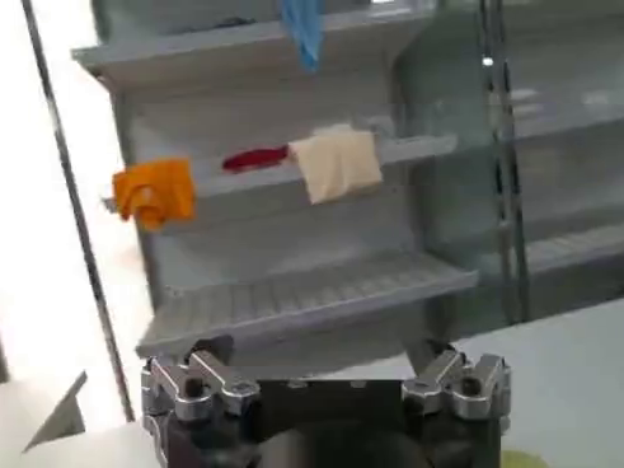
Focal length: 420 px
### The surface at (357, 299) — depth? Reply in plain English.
The range from the camera to the surface at (357, 299) is 1.09 m.

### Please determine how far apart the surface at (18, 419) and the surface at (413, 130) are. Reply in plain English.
The segment joining the surface at (18, 419) and the surface at (413, 130) has a length of 1.26 m.

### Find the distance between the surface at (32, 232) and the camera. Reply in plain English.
Seen from the camera, the surface at (32, 232) lies at a depth of 1.50 m.

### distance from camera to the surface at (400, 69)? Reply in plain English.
The surface at (400, 69) lies at roughly 1.38 m from the camera.

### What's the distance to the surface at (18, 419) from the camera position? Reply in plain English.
In this image, the depth of the surface at (18, 419) is roughly 0.60 m.

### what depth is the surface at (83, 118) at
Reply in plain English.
In camera coordinates, the surface at (83, 118) has a depth of 1.41 m.

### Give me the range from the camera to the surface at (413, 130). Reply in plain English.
As far as I can tell, the surface at (413, 130) is 1.39 m from the camera.

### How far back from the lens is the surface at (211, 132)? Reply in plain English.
Along the camera's viewing axis, the surface at (211, 132) is 1.36 m out.

